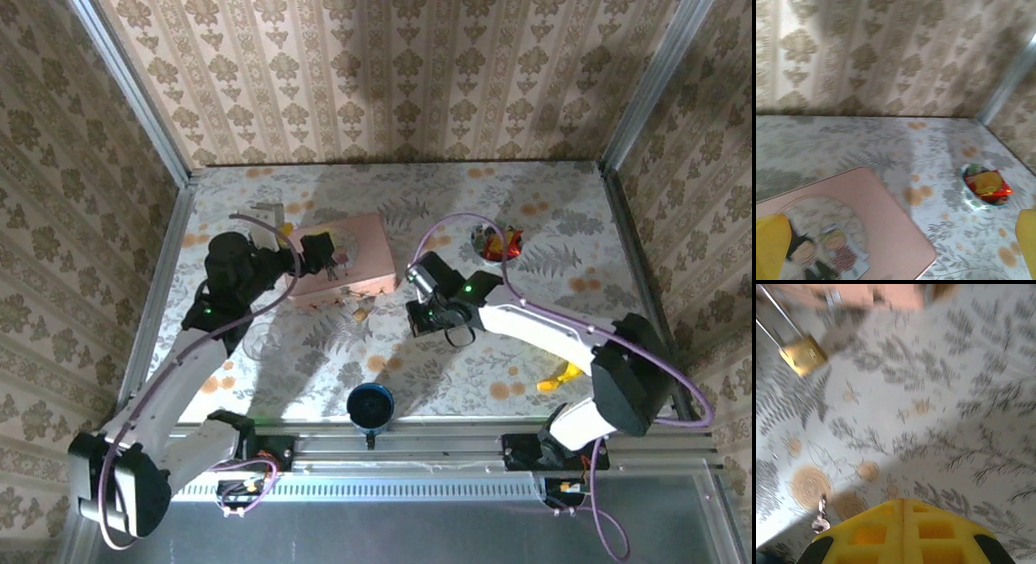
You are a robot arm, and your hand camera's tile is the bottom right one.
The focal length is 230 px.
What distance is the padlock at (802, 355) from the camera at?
183 mm
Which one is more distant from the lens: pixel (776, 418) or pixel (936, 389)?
pixel (776, 418)
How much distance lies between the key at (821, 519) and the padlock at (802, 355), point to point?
143 mm
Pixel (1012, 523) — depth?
170 mm
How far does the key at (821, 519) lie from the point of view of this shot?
205 mm
